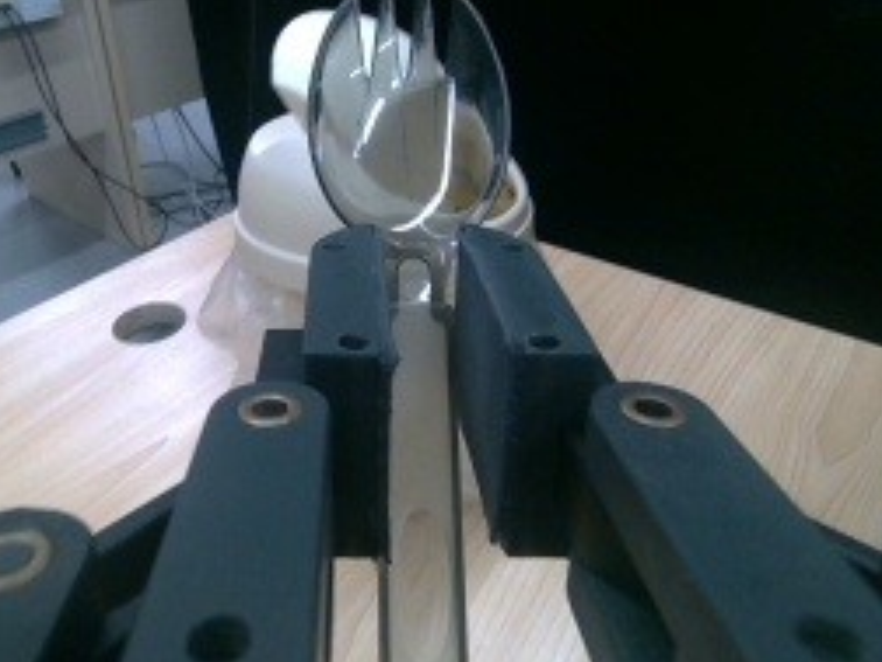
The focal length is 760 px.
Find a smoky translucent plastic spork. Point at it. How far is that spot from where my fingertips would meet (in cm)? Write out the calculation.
Where the fingertips would meet: pixel (404, 299), depth ≈ 11.4 cm
Smoky translucent plastic spork: pixel (407, 113), depth ≈ 14.6 cm
Ahead = object depth - fingertip depth = 14.6 - 11.4 = 3.2 cm
Right of the fingertips ≈ 0.3 cm
Down from the fingertips ≈ -3.3 cm
Total distance = sqrt(ahead^2 + right^2 + down^2) = sqrt(3.2^2 + 0.3^2 + (-3.3)^2) = 4.6 cm
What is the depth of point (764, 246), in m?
0.888
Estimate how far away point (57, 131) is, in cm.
148.6
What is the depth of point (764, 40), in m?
0.813
